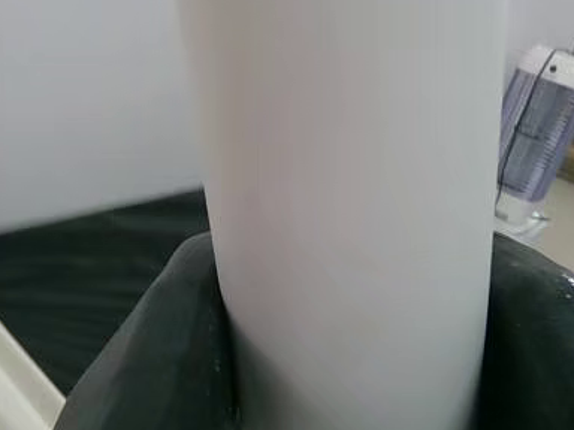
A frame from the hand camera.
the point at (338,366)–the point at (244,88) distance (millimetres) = 31
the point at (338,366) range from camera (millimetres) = 65
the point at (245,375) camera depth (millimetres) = 74
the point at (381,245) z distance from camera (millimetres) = 61
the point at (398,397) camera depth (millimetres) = 67
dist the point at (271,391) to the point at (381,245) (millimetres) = 23
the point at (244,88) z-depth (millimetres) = 60
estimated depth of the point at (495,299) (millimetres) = 70
